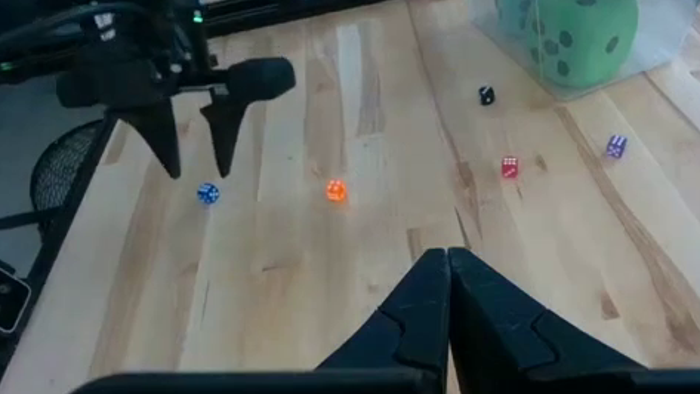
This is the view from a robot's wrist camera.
Question: Judging by the camera view, is the tiny red die at 508,165 within 0.1 m of the gripper's fingertips, straight-line? (yes/no)
Answer: no

Question: Answer down or up: on screen, which way is the bright green die at 583,27 from the tiny red die at 508,165?
Answer: up

Question: From the camera's view, compared with the orange die at 338,185, is the tiny red die at 508,165 right or left?
Answer: right

Question: Is the end effector's horizontal position to the left of the bright green die at 583,27? (yes/no)
Answer: yes

Question: Down or up: in the picture, where is the bright green die at 583,27 compared with the orange die at 338,185?
Answer: up

